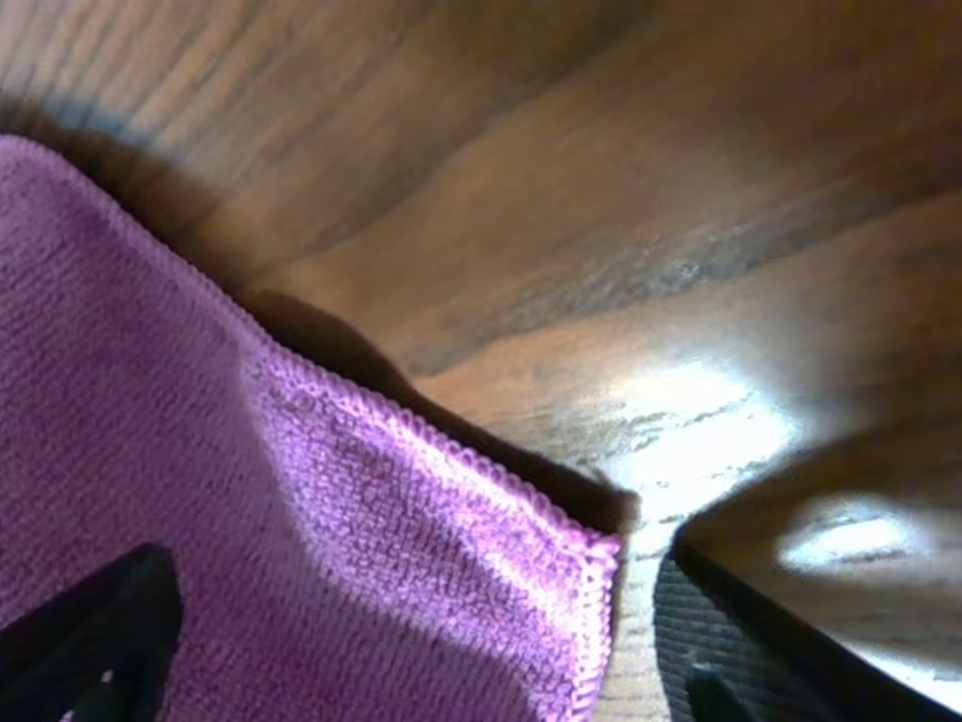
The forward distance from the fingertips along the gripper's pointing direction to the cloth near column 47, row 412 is 1.0 inches.
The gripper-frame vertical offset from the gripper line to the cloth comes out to 0.6 inches up.
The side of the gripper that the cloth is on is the left.
